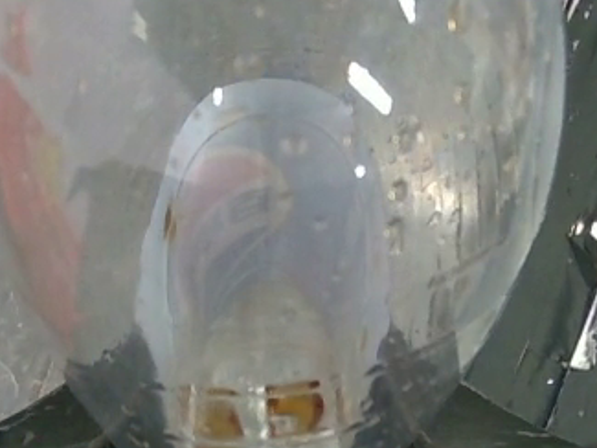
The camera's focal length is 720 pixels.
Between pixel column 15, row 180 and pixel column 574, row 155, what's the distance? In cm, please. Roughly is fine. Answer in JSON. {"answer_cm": 28}
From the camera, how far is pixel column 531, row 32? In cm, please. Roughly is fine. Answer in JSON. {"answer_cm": 37}
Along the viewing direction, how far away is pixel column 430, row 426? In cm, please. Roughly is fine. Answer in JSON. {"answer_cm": 8}
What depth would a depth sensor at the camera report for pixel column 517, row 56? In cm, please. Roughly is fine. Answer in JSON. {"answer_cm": 37}
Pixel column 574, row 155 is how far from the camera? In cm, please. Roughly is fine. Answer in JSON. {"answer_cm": 35}
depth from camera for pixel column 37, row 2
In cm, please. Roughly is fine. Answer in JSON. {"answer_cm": 36}
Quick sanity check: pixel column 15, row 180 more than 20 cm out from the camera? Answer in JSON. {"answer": true}
